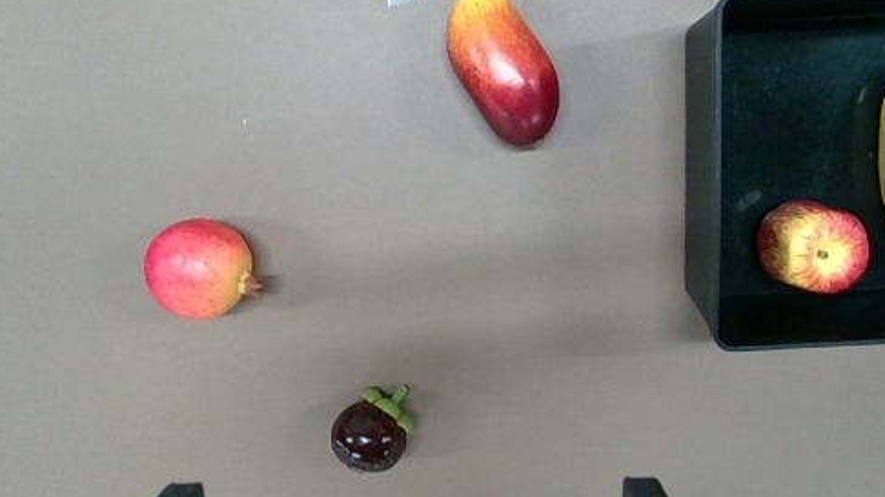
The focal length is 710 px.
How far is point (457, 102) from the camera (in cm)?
55.5
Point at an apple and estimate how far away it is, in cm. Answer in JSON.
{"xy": [811, 244], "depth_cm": 51.4}
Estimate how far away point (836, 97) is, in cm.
55.6
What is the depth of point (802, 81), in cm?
55.3
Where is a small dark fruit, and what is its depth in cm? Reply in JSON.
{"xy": [370, 430], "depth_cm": 55.7}
